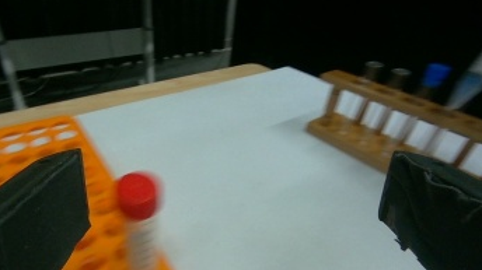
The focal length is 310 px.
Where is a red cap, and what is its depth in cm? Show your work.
Location: (138, 186)
Edges: (137, 172), (137, 218)
Size in the image = 218 − 172 = 46 px
True size ≈ 2.1 cm
Depth = focal length × true size ÷ size in the image = 310 × 2.1 ÷ 46 = 14.2 cm
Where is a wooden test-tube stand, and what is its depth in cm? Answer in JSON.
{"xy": [365, 141], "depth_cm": 38.7}
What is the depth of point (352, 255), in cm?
25.9
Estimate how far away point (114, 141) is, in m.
0.378
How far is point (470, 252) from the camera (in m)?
0.061
